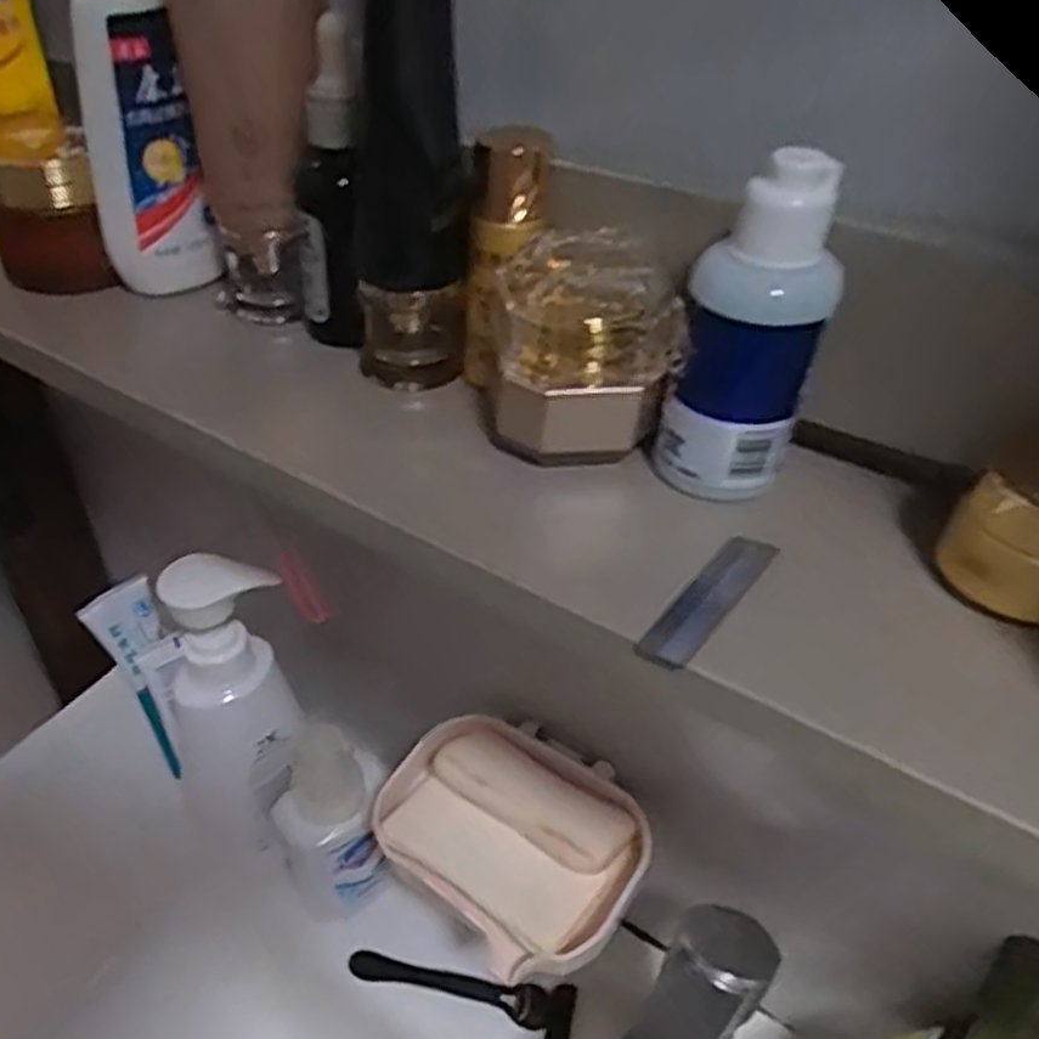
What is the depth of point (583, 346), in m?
0.26
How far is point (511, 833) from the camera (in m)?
0.43
